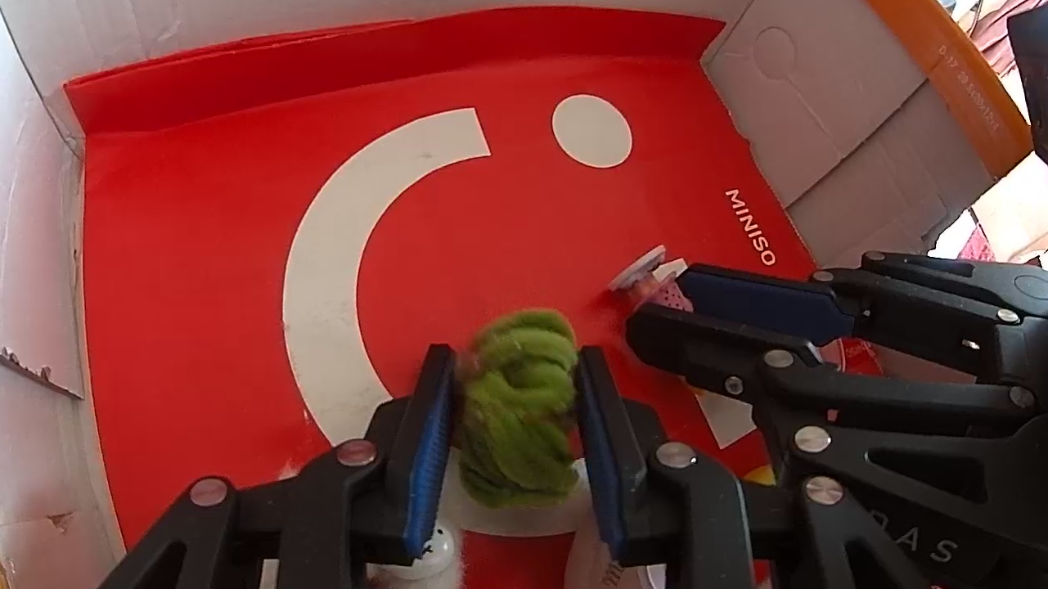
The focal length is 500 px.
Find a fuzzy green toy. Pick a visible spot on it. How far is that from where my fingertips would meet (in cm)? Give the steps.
Where the fingertips would meet: pixel (514, 365), depth: about 13.1 cm
Fuzzy green toy: pixel (515, 454), depth: about 9.1 cm
Ahead = object depth - fingertip depth = 9.1 - 13.1 = -4.0 cm
Right of the fingertips: about 0.0 cm
Down from the fingertips: about 0.8 cm
Distance = sqrt(ahead^2 + right^2 + down^2) = sqrt((-4.0)^2 + 0.0^2 + 0.8^2) = 4.1 cm
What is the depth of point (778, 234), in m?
0.187
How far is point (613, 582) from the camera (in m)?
0.090
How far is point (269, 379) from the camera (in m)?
0.112
